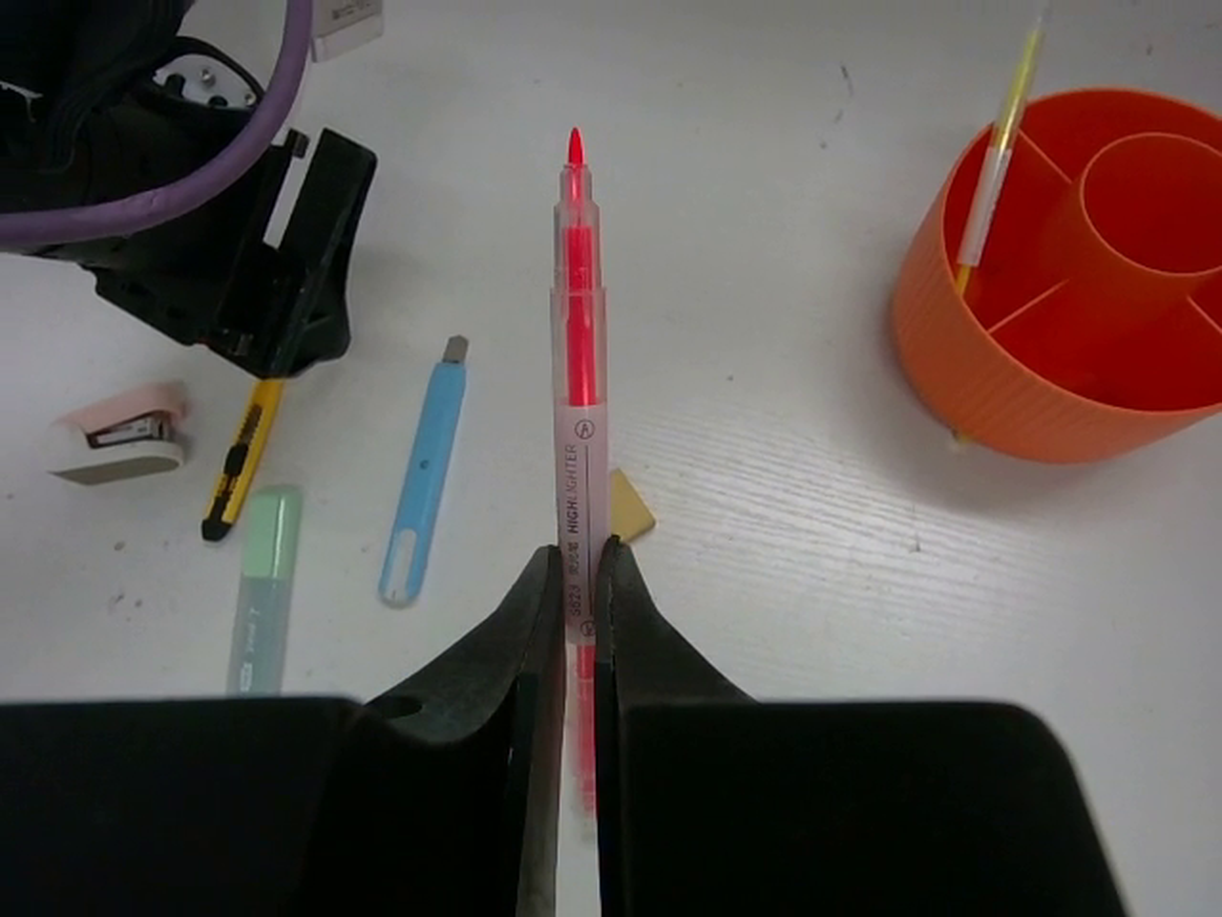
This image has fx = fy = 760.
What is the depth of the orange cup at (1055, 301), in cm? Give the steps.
True size ~ 15.5 cm
Edge pixels: (1055, 94), (1055, 461)
Apparent size = 461 - 94 = 367 px
Distance from the camera = focal length * true size / apparent size = 760 * 15.5 / 367 = 32.1 cm
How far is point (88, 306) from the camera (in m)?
0.421
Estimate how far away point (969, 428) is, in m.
0.345
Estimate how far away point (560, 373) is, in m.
0.135
